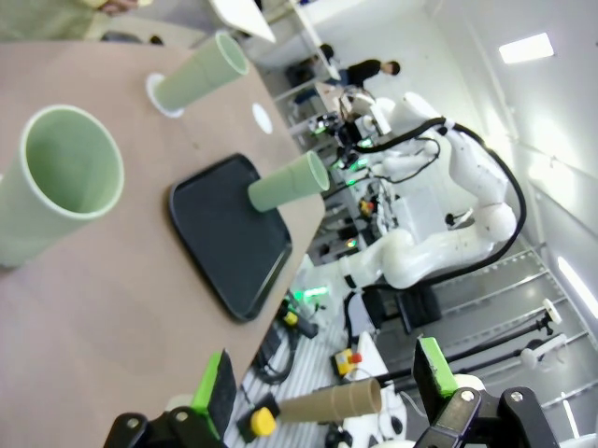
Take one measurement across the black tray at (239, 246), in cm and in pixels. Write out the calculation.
Real size ≈ 26.1 cm
Edge pixels: (201, 172), (267, 296)
Size in the image = √((267 − 201)² + (296 − 172)²) = 140 px
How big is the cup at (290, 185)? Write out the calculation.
Real size ≈ 17.3 cm
Edge pixels: (254, 206), (324, 166)
Size in the image = √((324 − 254)² + (206 − 166)²) = 81 px
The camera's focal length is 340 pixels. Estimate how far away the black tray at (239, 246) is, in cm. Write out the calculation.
Depth = focal length × real size ÷ size in the image = 340 × 26.1 ÷ 140 = 63.4 cm
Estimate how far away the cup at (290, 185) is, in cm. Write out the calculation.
Depth = focal length × real size ÷ size in the image = 340 × 17.3 ÷ 81 = 72.6 cm
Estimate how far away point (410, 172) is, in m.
2.41
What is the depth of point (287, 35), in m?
3.58
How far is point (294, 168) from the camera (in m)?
0.68
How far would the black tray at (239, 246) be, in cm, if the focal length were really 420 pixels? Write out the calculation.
Depth = focal length × real size ÷ size in the image = 420 × 26.1 ÷ 140 = 78.3 cm
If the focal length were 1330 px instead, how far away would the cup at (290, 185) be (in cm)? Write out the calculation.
Depth = focal length × real size ÷ size in the image = 1330 × 17.3 ÷ 81 = 284.1 cm
